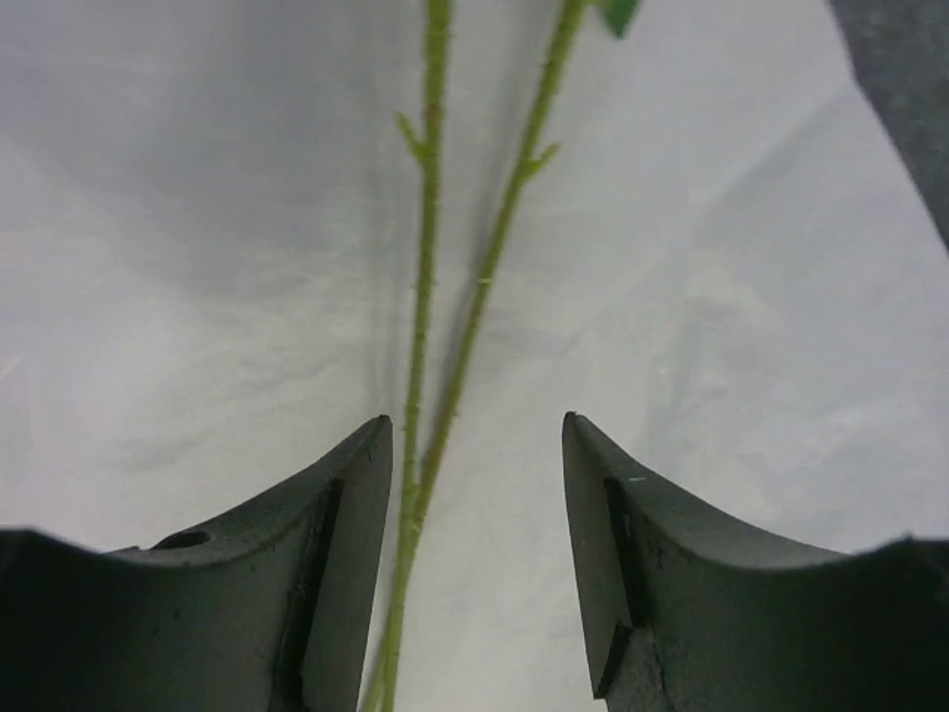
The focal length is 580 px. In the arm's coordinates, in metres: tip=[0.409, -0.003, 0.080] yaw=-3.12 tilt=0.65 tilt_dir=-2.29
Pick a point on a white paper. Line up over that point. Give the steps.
White paper: pixel (722, 288)
Spot straight below the gripper: (395, 346)
Gap right in the image ≈ 0.139 m
Gap up in the image ≈ 0.006 m
Image right, in the arm's axes = (cos(yaw), sin(yaw)) = (cos(-3.12), sin(-3.12)) = (-1.000, -0.022)
Image up, in the arm's axes = (-sin(yaw), cos(yaw)) = (0.022, -1.000)
Move = gap right × image right + gap up × image up = 0.139 × (-1.000, -0.022) + 0.006 × (0.022, -1.000) = (-0.139, -0.009) m
New position = tip + move = (0.409, -0.003) + (-0.139, -0.009) = (0.270, -0.012) m
Length of the move = √((-0.139)² + (-0.009)²) = 0.139 m
Already lined up (within 0.02 m)? 0.139 ≥ 0.02, so no
